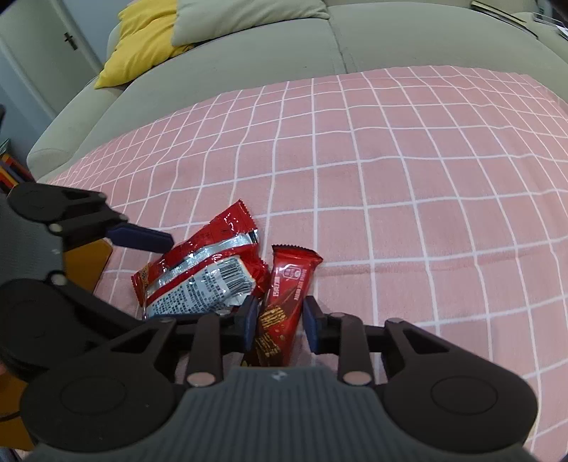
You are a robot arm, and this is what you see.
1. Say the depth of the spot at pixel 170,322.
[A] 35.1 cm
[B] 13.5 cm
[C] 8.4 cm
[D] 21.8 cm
C
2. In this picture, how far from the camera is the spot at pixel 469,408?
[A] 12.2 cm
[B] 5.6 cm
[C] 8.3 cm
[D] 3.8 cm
D
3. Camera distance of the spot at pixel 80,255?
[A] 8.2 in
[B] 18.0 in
A
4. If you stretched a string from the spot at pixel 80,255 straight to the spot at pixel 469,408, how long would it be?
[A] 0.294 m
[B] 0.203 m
A
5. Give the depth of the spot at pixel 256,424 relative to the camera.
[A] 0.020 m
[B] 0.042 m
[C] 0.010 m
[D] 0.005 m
B
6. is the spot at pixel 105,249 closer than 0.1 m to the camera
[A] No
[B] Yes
A
